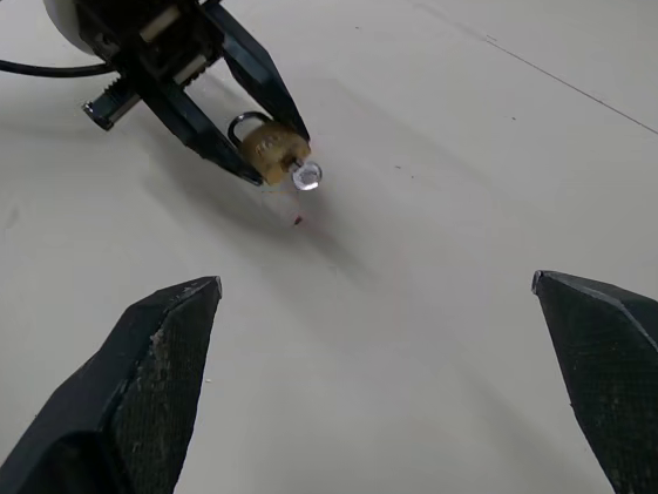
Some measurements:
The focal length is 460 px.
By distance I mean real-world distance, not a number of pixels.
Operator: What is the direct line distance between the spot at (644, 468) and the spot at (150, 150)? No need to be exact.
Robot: 276mm
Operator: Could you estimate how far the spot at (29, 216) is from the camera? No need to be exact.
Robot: 246mm
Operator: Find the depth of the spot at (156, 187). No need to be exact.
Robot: 259mm
